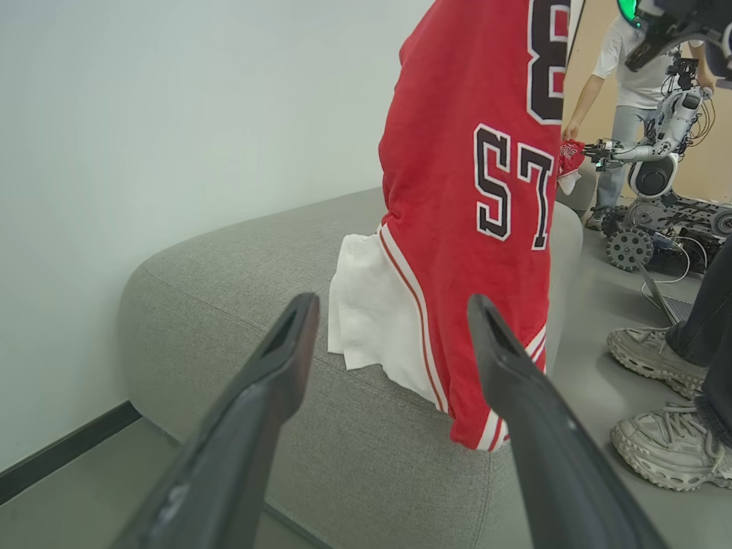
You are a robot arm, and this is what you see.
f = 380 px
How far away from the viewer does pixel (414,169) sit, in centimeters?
26.2cm
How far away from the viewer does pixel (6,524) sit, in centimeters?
46.5cm
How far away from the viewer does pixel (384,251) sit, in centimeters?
30.0cm
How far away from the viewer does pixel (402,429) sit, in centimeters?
33.3cm
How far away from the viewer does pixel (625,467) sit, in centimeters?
63.4cm
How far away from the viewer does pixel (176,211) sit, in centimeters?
59.8cm
